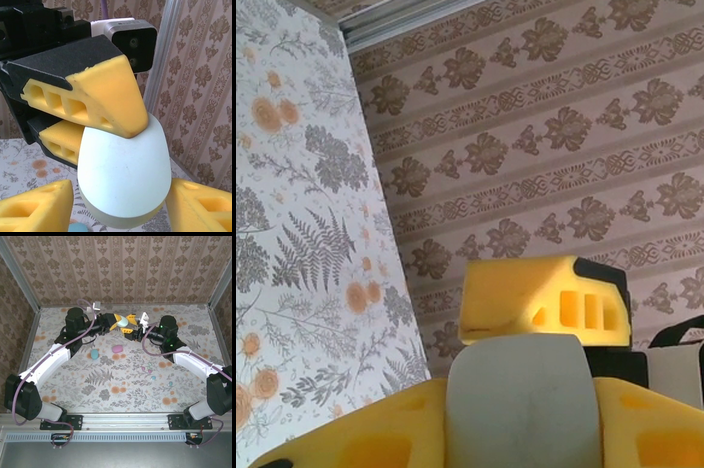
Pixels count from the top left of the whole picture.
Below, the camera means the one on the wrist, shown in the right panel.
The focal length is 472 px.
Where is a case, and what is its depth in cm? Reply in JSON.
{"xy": [522, 424], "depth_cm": 7.4}
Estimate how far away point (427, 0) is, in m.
0.732
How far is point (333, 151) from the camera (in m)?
0.622
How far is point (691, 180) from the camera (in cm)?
68.0
